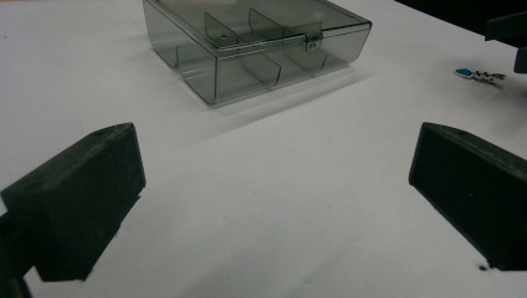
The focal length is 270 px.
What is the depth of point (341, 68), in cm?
29.8
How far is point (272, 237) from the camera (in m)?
0.142
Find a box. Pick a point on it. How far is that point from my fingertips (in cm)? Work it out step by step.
Where the fingertips would meet: at (275, 137), depth ≈ 10.8 cm
Box: at (246, 46), depth ≈ 19.0 cm
Ahead = object depth − fingertip depth = 19.0 − 10.8 = 8.2 cm
Right of the fingertips ≈ -1.7 cm
Down from the fingertips ≈ -6.8 cm
Straight-line distance = √(ahead² + right² + down²) = √(8.2² + (-1.7)² + (-6.8)²) = 10.8 cm
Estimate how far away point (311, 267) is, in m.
0.134
